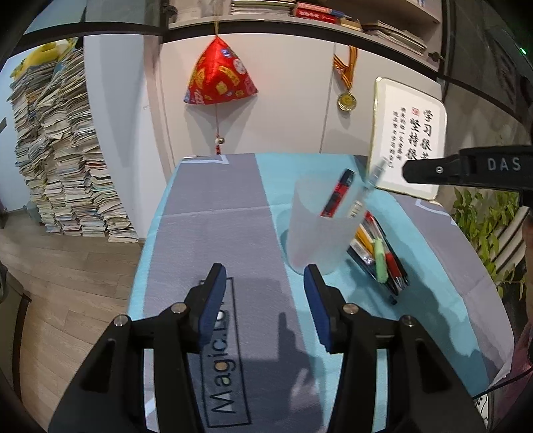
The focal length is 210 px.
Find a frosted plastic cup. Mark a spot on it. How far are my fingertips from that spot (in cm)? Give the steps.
Where the fingertips would meet: pixel (267, 270), depth ~ 13.1 cm
Frosted plastic cup: pixel (317, 239), depth ~ 18.7 cm
Ahead = object depth - fingertip depth = 18.7 - 13.1 = 5.6 cm
Right of the fingertips ~ 4.6 cm
Down from the fingertips ~ -1.4 cm
Total distance = sqrt(ahead**2 + right**2 + down**2) = sqrt(5.6**2 + 4.6**2 + (-1.4)**2) = 7.4 cm
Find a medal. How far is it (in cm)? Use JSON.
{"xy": [346, 103], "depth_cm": 55.6}
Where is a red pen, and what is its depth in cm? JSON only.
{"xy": [345, 181], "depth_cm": 19.8}
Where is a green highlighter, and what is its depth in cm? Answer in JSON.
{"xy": [382, 275], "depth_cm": 21.1}
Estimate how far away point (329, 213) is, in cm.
21.1
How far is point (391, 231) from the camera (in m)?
0.289
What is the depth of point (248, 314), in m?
0.193
